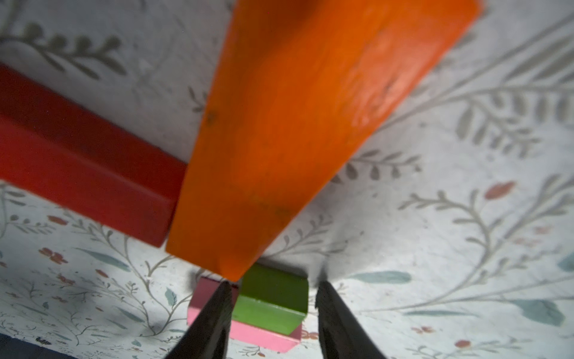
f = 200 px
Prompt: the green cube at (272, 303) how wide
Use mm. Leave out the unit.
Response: 30

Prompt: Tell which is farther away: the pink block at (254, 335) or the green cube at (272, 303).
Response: pink block

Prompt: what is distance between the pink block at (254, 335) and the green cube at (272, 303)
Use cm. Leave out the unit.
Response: 4.0

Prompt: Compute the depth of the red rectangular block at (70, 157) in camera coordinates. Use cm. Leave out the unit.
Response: 5.1

